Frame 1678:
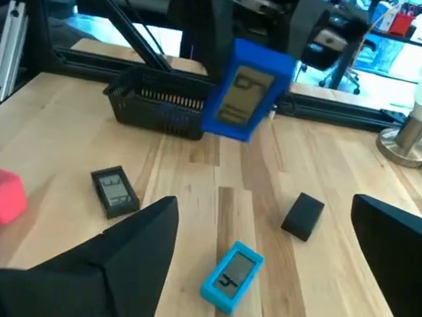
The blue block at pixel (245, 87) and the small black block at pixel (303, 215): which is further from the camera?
the small black block
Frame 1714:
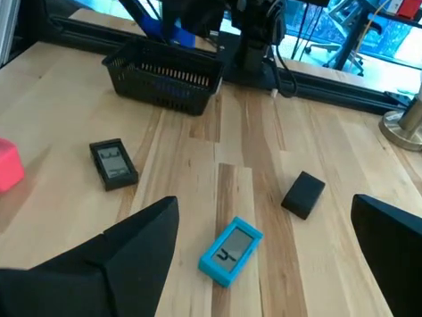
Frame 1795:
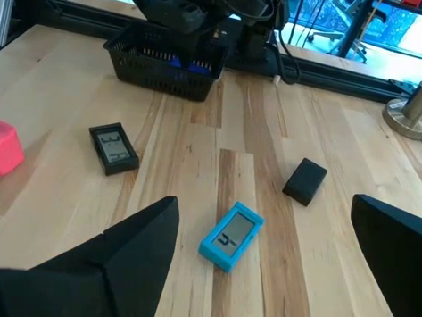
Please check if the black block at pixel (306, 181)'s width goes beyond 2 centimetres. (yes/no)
yes
